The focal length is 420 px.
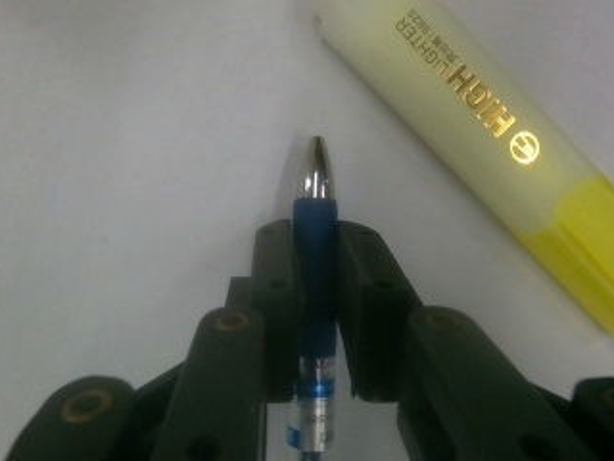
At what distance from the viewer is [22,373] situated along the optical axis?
10.2 cm

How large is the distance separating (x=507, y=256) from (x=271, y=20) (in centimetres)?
9.2

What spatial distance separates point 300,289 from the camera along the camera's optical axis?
77 mm

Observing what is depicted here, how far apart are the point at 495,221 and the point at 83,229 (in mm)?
112

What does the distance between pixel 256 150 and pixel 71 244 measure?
5.5 centimetres

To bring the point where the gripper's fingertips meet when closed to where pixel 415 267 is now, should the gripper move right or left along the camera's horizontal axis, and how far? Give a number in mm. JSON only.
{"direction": "right", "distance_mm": 29}

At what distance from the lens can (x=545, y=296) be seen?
122 mm

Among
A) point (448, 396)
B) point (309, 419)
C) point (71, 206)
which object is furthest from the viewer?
point (71, 206)

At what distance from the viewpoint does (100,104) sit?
10.6 centimetres

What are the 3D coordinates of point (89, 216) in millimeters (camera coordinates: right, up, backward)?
(-57, 4, -105)

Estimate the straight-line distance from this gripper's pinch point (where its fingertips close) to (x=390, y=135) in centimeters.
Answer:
4.0

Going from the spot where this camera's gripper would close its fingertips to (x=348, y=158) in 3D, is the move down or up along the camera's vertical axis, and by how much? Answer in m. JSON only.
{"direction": "up", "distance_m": 0.027}

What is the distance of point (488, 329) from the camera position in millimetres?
120

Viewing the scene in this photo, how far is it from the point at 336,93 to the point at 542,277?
77mm

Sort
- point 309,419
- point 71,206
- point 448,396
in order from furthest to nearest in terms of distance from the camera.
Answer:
point 71,206
point 309,419
point 448,396

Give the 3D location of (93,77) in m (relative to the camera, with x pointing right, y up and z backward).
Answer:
(-0.057, 0.041, -0.106)

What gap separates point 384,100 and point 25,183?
0.098 m

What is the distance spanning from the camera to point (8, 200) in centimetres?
10.2

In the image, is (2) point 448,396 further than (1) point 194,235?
No

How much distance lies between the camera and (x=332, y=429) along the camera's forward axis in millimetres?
88

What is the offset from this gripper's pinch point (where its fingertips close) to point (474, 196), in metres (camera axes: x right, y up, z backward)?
(0.046, 0.017, -0.006)

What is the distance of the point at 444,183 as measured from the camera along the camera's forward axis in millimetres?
118

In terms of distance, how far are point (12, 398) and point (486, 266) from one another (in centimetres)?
13.2

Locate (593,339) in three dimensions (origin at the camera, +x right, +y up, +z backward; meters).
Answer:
(0.081, -0.031, -0.124)

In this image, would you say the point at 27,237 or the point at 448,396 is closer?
the point at 448,396

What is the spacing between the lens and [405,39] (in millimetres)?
101

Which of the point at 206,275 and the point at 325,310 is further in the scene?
the point at 206,275
